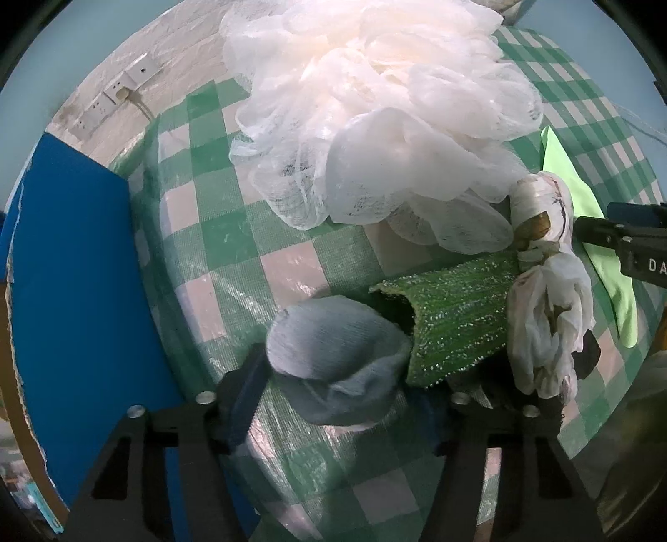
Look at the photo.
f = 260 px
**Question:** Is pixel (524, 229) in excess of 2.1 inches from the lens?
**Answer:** yes

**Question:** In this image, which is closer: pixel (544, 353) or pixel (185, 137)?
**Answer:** pixel (544, 353)

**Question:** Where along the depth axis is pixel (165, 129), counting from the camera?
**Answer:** 6.1 inches

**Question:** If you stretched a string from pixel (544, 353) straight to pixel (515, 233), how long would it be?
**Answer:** 2.5 inches

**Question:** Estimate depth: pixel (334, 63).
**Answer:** 2.5 inches

